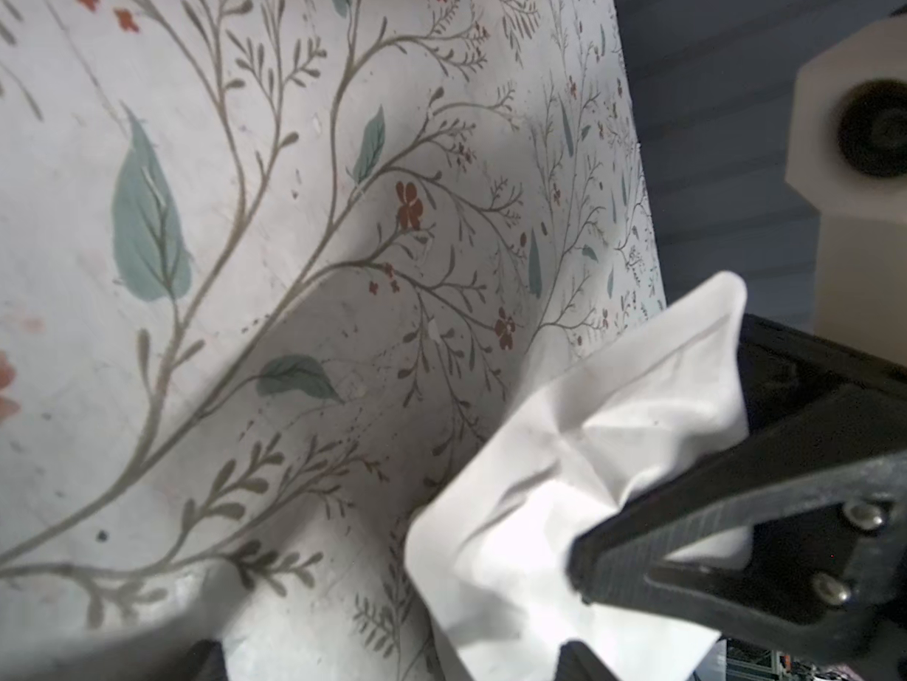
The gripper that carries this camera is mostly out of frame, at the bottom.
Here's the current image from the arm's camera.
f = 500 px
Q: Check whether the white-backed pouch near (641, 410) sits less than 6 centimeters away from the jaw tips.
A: Nope
